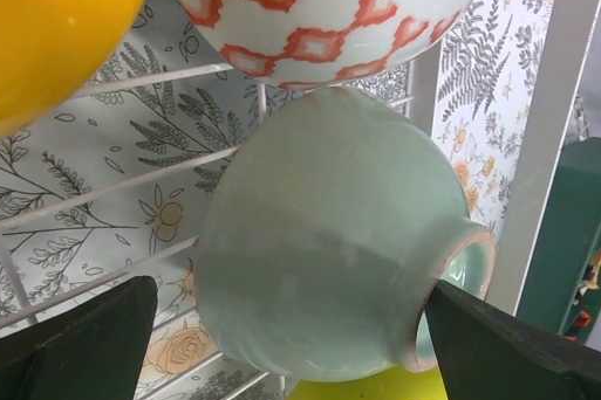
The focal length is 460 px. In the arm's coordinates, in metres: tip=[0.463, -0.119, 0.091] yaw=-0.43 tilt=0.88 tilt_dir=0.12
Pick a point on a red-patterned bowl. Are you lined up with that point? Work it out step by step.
Red-patterned bowl: at (314, 6)
Spot straight below the gripper: (288, 288)
Offset right in the picture ≈ -0.002 m
Offset up in the picture ≈ 0.083 m
Picture right, in the arm's axes = (cos(yaw), sin(yaw)) = (cos(-0.43), sin(-0.43)) = (0.909, -0.417)
Picture up, in the arm's axes = (-sin(yaw), cos(yaw)) = (0.417, 0.909)
Move = offset right * picture right + offset up * picture up = -0.002 * (0.909, -0.417) + 0.083 * (0.417, 0.909) = (0.033, 0.076) m
Goal = tip + move = (0.463, -0.119) + (0.033, 0.076) = (0.496, -0.043) m
Length of the move = sqrt(0.033^2 + 0.076^2) = 0.083 m
Lined up (within 0.02 m)? 0.083 >= 0.02, so no
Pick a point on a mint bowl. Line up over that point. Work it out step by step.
Mint bowl: at (326, 240)
Spot straight below the gripper: (288, 288)
Offset right in the picture ≈ 0.002 m
Offset up in the picture ≈ 0.023 m
Picture right, in the arm's axes = (cos(yaw), sin(yaw)) = (cos(-0.43), sin(-0.43)) = (0.909, -0.417)
Picture up, in the arm's axes = (-sin(yaw), cos(yaw)) = (0.417, 0.909)
Move = offset right * picture right + offset up * picture up = 0.002 * (0.909, -0.417) + 0.023 * (0.417, 0.909) = (0.011, 0.020) m
Goal = tip + move = (0.463, -0.119) + (0.011, 0.020) = (0.474, -0.099) m
Length of the move = sqrt(0.011^2 + 0.020^2) = 0.023 m
Lined up to begin with (within 0.02 m)? 0.023 >= 0.02, so no
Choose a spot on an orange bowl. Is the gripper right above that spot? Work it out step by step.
Orange bowl: at (21, 29)
Spot straight below the gripper: (288, 288)
Offset right in the picture ≈ -0.068 m
Offset up in the picture ≈ 0.080 m
Picture right, in the arm's axes = (cos(yaw), sin(yaw)) = (cos(-0.43), sin(-0.43)) = (0.909, -0.417)
Picture up, in the arm's axes = (-sin(yaw), cos(yaw)) = (0.417, 0.909)
Move = offset right * picture right + offset up * picture up = -0.068 * (0.909, -0.417) + 0.080 * (0.417, 0.909) = (-0.028, 0.101) m
Goal = tip + move = (0.463, -0.119) + (-0.028, 0.101) = (0.435, -0.018) m
Length of the move = sqrt((-0.028)^2 + 0.101^2) = 0.105 m
Lined up (within 0.02 m)? 0.105 >= 0.02, so no
